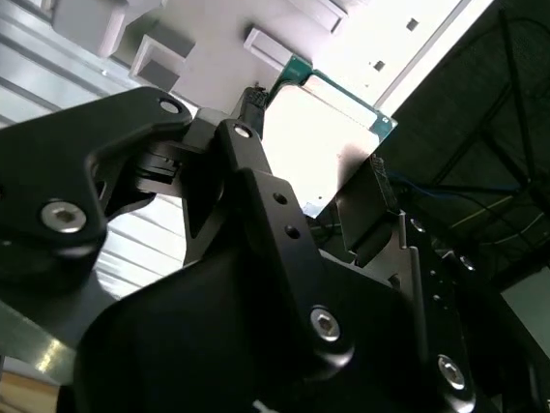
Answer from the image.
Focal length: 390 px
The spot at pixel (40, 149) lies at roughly 73mm from the camera.
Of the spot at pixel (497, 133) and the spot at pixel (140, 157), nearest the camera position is the spot at pixel (140, 157).
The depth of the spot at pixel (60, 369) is 60mm.
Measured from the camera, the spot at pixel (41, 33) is 326mm away.
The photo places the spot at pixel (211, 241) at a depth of 98mm.
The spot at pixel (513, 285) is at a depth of 1210mm.
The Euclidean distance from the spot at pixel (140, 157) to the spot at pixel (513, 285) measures 1396mm.
